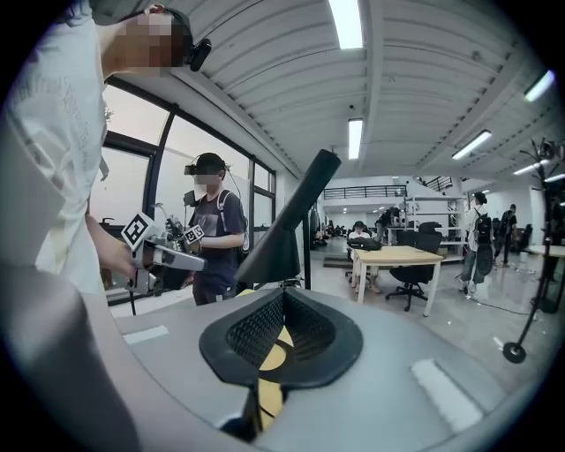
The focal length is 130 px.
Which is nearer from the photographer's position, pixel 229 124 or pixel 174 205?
pixel 174 205

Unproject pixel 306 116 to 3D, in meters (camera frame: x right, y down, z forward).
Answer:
(0.367, -1.742, 1.804)

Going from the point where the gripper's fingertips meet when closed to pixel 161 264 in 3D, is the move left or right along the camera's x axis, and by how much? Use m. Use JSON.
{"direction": "left", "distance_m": 0.225}

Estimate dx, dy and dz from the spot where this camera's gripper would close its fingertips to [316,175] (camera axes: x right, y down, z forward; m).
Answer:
(0.063, -0.137, 0.115)

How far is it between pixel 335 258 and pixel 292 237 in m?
3.807

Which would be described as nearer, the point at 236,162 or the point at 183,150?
the point at 183,150

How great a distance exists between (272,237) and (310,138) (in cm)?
281.7

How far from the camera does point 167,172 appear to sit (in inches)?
46.28

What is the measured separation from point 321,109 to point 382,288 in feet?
10.214

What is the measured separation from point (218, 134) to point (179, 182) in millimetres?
1035

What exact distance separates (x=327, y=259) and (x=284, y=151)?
3.101 m

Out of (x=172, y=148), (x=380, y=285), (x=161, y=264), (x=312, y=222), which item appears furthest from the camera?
(x=312, y=222)

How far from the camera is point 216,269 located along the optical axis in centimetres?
78.3

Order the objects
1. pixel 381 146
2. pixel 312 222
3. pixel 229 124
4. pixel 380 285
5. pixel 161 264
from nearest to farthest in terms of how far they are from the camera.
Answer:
pixel 161 264 → pixel 229 124 → pixel 380 285 → pixel 381 146 → pixel 312 222

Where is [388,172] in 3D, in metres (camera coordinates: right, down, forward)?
(3.099, -1.510, 3.213)

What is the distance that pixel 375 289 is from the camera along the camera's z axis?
5.976 feet

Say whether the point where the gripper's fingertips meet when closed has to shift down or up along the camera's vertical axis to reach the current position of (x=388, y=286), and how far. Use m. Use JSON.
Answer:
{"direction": "down", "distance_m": 1.076}

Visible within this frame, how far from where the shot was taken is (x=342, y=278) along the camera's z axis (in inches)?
100.09

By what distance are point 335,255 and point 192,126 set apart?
4216 millimetres

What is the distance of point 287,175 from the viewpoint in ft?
11.229

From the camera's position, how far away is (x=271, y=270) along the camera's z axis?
23.4 cm

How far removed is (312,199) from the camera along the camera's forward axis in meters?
0.236

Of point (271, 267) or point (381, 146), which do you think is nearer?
point (271, 267)

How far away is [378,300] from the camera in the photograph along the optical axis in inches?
61.27

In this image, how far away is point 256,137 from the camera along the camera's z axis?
2090 mm

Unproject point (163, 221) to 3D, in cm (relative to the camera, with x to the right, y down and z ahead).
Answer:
(-128.7, -2.6, 114.4)

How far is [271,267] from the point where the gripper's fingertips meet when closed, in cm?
13.3
